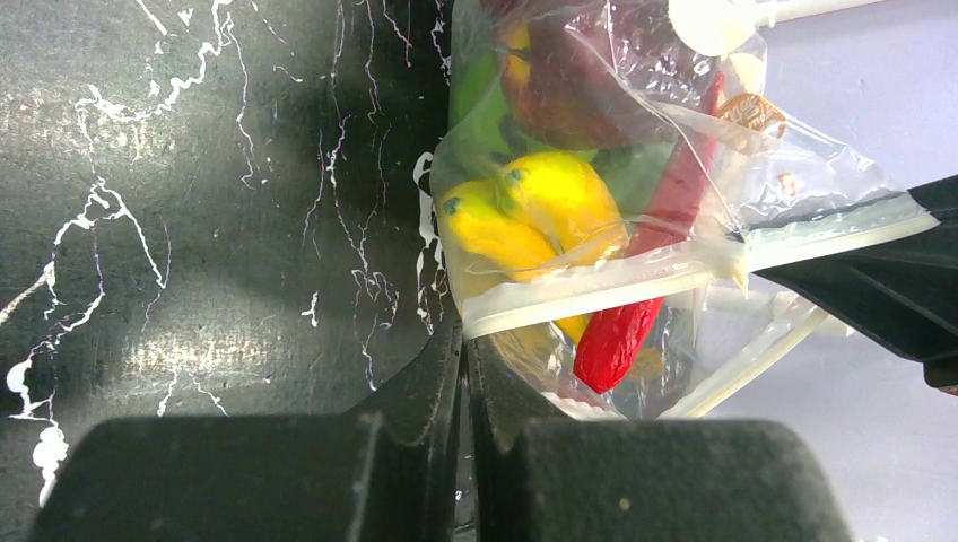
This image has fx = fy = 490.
If a depth cutoff kept only the closer of the yellow banana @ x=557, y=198 and the red chili @ x=620, y=324, would the yellow banana be kept? yes
Pushing the bag @ x=633, y=185 leftward: does that bring it nearer the image centre? yes
If someone wrongly assumed the red chili @ x=620, y=324 and the yellow banana were equally far from the camera, would they underestimate or overestimate how big the yellow banana is compared with the red chili @ x=620, y=324? overestimate
